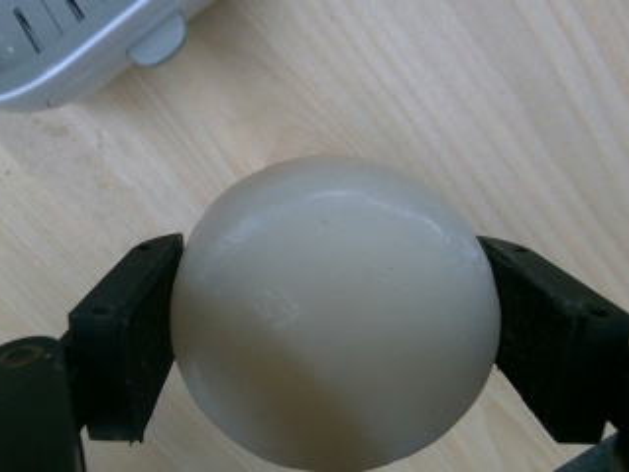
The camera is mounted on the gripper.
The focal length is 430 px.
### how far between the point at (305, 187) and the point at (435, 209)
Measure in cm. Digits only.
2.4

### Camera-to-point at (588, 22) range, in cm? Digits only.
18.0

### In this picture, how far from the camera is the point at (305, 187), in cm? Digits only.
7.6

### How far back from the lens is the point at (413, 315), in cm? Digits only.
7.8

